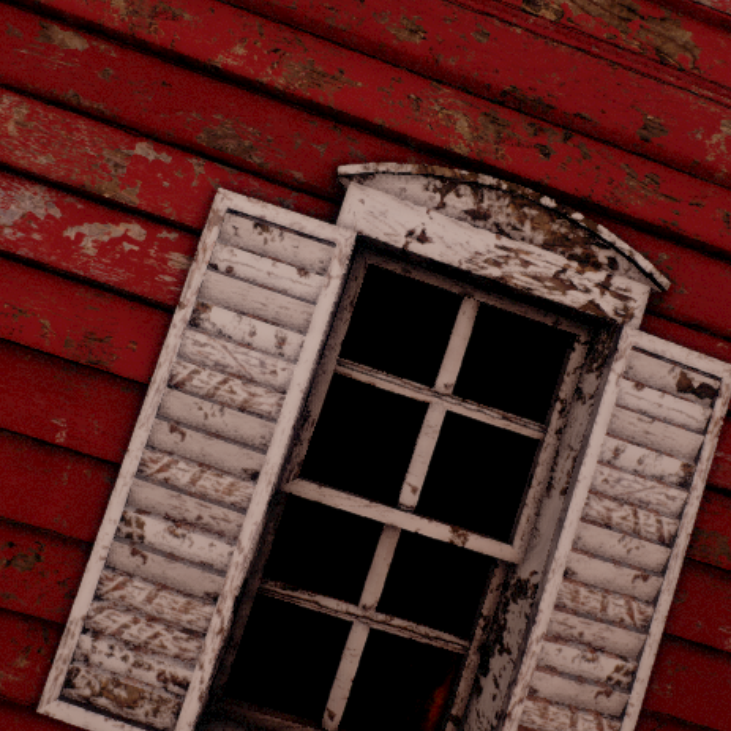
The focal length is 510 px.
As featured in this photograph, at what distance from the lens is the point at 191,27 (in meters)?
1.25

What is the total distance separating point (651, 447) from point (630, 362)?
0.24 m

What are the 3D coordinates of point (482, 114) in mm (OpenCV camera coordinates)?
(323, -707, 1381)

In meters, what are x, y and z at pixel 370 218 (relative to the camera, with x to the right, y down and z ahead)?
(0.01, -0.39, 1.30)

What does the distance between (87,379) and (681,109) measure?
1.81 m

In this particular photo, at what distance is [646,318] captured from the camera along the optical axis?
1.49 metres

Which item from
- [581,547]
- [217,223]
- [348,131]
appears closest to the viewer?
[217,223]

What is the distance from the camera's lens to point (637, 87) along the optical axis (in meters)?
1.42

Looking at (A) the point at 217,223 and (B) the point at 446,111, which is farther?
(B) the point at 446,111

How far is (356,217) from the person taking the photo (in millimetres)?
1291

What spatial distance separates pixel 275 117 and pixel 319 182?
8.5 inches

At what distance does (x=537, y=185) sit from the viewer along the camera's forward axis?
55.5 inches

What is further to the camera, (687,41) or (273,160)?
(687,41)

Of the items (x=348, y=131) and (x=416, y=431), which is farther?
(x=416, y=431)

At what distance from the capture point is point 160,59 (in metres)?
1.25

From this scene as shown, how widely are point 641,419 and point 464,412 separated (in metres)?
0.46

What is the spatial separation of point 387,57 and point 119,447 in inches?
50.3

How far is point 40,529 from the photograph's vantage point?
1281 mm

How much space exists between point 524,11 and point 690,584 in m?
1.69

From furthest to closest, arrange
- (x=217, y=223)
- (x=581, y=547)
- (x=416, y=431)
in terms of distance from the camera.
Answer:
(x=416, y=431), (x=581, y=547), (x=217, y=223)

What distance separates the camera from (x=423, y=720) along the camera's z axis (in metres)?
1.66

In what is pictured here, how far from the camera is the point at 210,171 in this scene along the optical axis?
1289mm

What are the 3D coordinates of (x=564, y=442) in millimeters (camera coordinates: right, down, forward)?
(542, 205, 1464)
